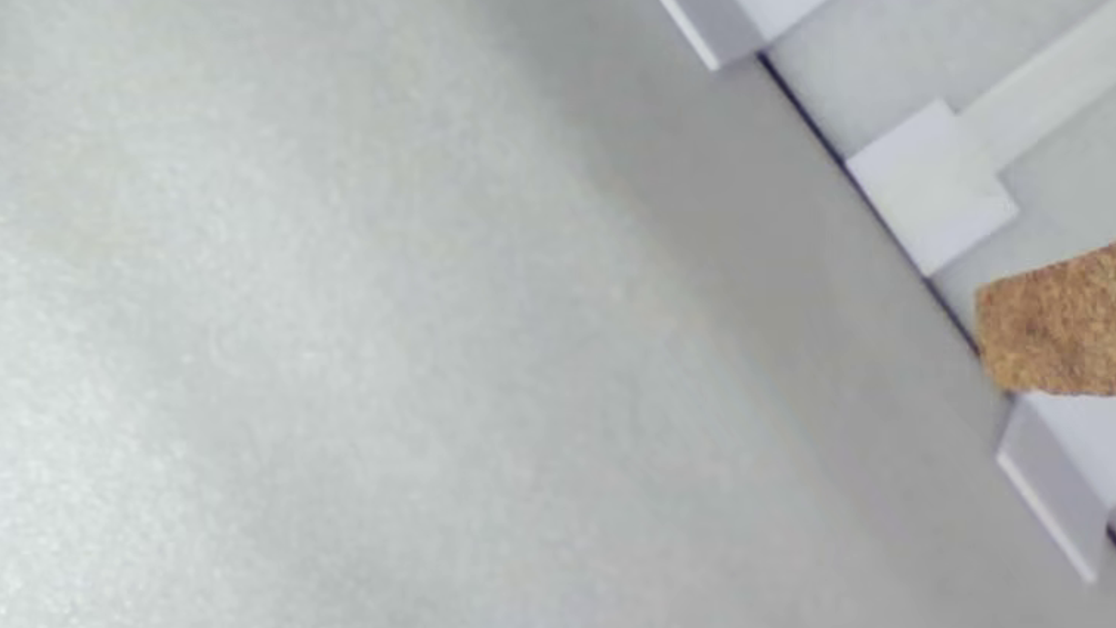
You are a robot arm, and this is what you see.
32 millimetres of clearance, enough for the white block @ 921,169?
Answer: No.
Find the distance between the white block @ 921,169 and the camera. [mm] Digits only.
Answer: 545
